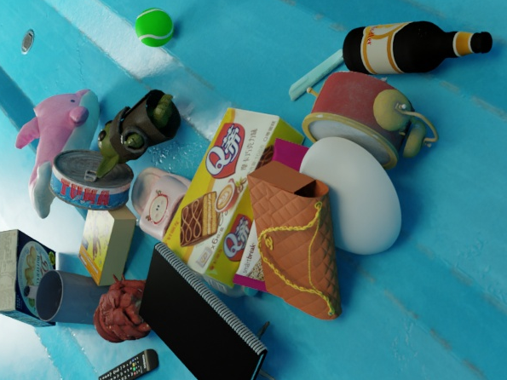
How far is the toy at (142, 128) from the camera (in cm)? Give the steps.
Edge pixels: (95, 172), (180, 122)
True size ~ 15.9 cm
Size in the image = sqrt((180 - 95)**2 + (172 - 122)**2) = 99 px
Focal length ~ 780 px
Depth = focal length * true size / size in the image = 780 * 15.9 / 99 = 125.3 cm
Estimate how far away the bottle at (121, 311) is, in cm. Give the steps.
Edge pixels: (121, 279), (121, 342)
True size ~ 9.5 cm
Size in the image = 342 - 279 = 63 px
Depth = focal length * true size / size in the image = 780 * 9.5 / 63 = 117.6 cm
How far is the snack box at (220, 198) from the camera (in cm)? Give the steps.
Edge pixels: (264, 112), (200, 274)
True size ~ 23.6 cm
Size in the image = sqrt((264 - 200)**2 + (274 - 112)**2) = 174 px
Depth = focal length * true size / size in the image = 780 * 23.6 / 174 = 105.8 cm
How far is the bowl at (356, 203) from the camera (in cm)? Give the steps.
Edge pixels: (326, 137), (381, 252)
True size ~ 14.7 cm
Size in the image = sqrt((381 - 326)**2 + (252 - 137)**2) = 127 px
Depth = focal length * true size / size in the image = 780 * 14.7 / 127 = 90.3 cm
